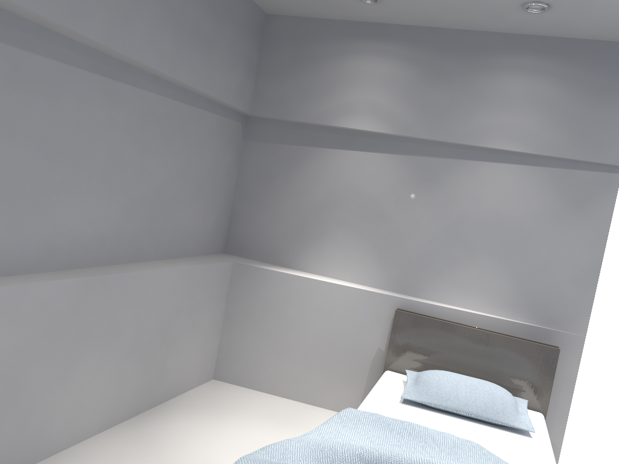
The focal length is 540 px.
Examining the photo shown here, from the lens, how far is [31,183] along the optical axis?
2.40m

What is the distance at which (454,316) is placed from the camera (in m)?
3.61

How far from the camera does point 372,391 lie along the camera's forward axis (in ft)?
10.3

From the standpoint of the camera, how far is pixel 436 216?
3.73 m

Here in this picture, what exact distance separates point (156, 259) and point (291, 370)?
49.8 inches

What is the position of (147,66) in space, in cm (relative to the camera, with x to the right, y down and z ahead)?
(-85, -87, 281)

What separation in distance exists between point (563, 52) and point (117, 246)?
299 centimetres

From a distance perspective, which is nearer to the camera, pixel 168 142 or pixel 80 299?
pixel 80 299

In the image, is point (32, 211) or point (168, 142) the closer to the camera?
point (32, 211)

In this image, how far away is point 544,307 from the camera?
3.51m

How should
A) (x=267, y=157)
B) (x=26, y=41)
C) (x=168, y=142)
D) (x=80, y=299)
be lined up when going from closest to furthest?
(x=26, y=41) → (x=80, y=299) → (x=168, y=142) → (x=267, y=157)

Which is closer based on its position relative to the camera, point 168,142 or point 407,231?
point 168,142

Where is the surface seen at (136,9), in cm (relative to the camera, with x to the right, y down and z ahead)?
(-85, -109, 263)

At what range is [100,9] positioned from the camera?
7.89 feet

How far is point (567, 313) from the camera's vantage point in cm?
347

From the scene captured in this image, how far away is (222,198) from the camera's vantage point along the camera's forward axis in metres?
4.08

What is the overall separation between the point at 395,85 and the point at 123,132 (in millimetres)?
1870

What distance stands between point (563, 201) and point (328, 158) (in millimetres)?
1624

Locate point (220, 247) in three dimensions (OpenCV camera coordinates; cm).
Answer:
(-69, 12, 420)

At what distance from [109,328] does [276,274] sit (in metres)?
1.33

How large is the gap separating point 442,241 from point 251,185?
4.95 ft

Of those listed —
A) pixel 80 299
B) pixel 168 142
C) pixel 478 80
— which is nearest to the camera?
pixel 80 299

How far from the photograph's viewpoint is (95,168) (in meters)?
2.75
